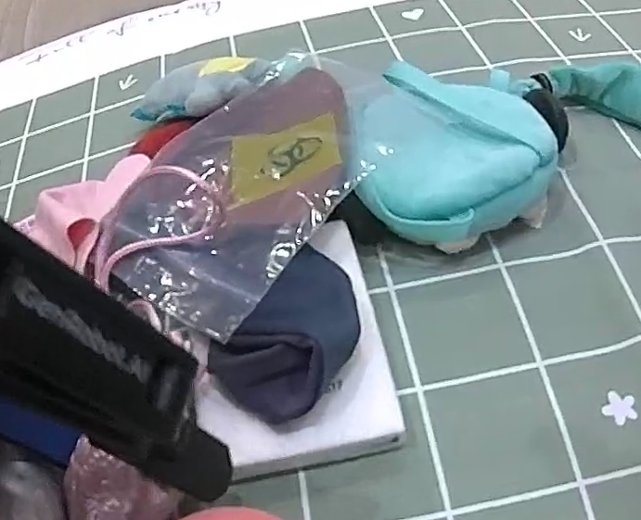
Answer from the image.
**Estimate depth: the spot at <173, 59>.**
~443 millimeters

**Which of these is closer to the viewer: the spot at <146, 348> or the spot at <357, 303>?**
the spot at <146, 348>

**Measure the spot at <357, 303> to the spot at <146, 348>, straight line.**
~154 millimeters

**Pick the farther one: the spot at <35, 104> or the spot at <472, 272>.**
the spot at <35, 104>

**Given 110 millimeters, is the spot at <591, 350> nearer the camera than that? True or false?**
false

**Compute the depth of the spot at <423, 235> in camera coordinates.**
~277 millimeters

**how far apart the spot at <423, 235> and the spot at <591, 350>**
~79 millimeters

